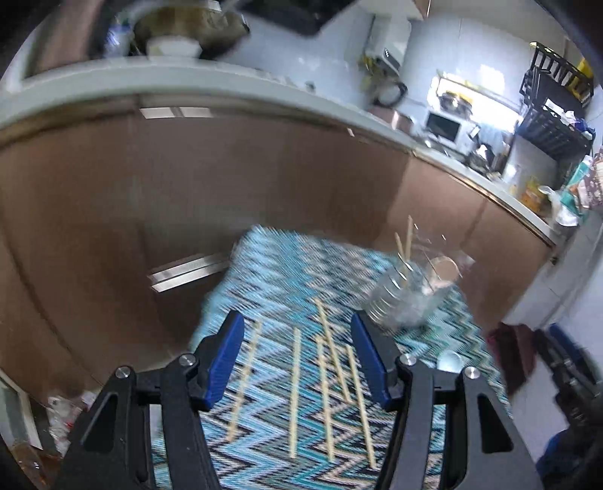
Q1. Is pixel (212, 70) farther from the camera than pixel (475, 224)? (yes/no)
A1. No

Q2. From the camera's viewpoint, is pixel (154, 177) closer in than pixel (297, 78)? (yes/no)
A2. Yes

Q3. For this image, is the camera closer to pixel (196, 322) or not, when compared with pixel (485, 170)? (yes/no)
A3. Yes

